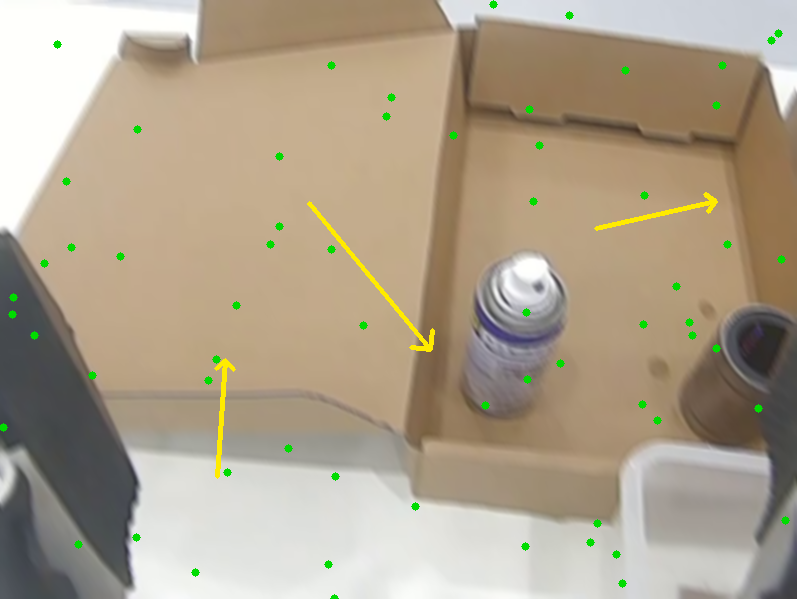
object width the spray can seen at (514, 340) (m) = 0.04
